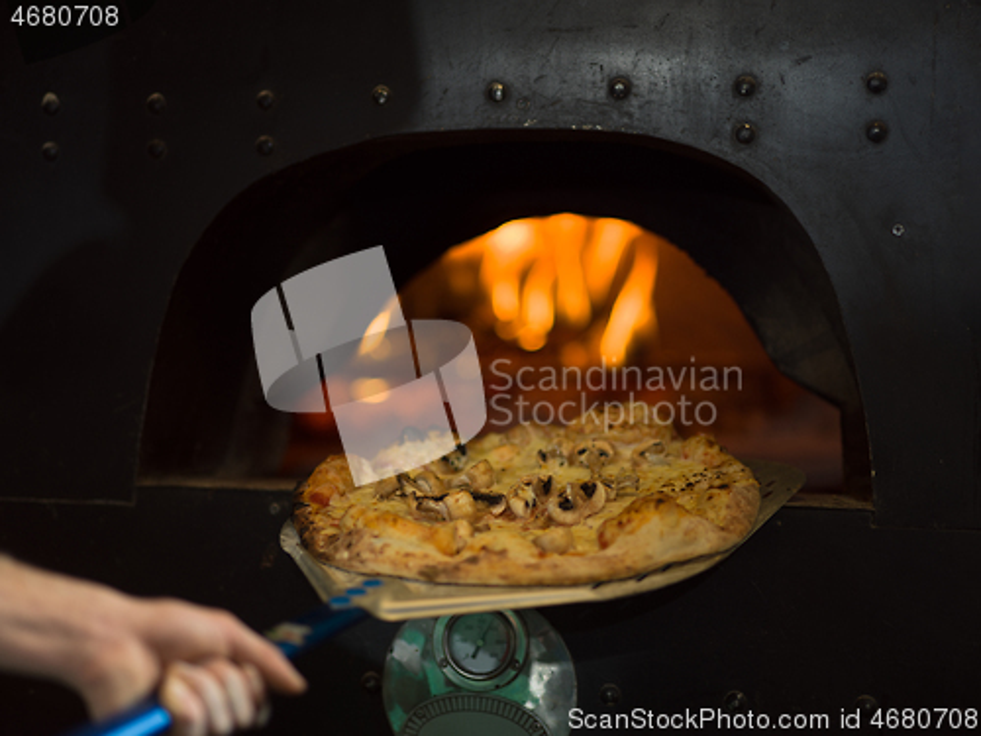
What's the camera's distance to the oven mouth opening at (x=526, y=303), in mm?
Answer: About 1101 millimeters
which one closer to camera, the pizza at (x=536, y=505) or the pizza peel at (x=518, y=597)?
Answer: The pizza peel
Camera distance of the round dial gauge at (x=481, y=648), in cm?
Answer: About 80.4 centimeters
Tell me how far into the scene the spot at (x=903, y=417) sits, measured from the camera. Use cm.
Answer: About 82.3 centimeters
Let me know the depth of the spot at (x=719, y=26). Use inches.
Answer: About 33.1 inches
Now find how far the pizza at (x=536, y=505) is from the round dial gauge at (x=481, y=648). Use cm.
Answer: About 11.2 centimeters
